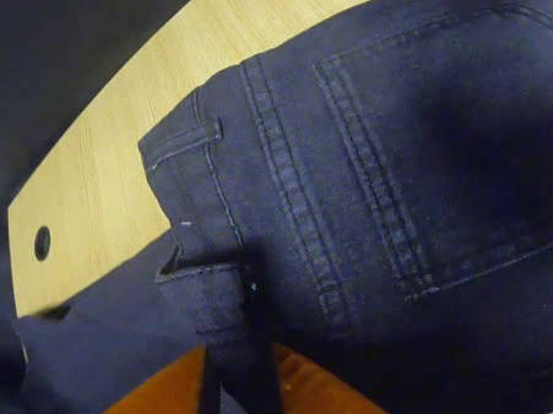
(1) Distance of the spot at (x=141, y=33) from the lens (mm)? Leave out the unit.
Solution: 377
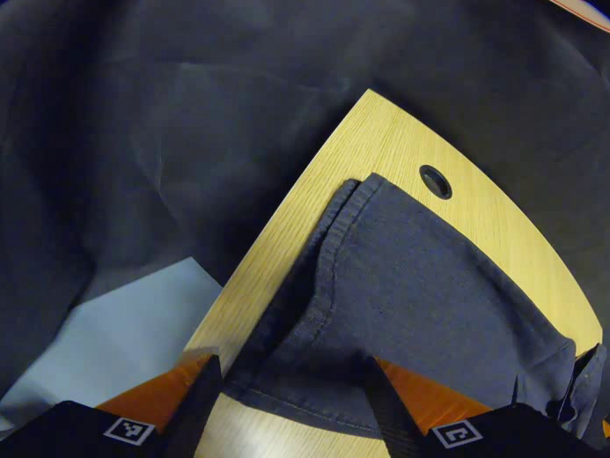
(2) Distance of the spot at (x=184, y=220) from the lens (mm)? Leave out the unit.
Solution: 642
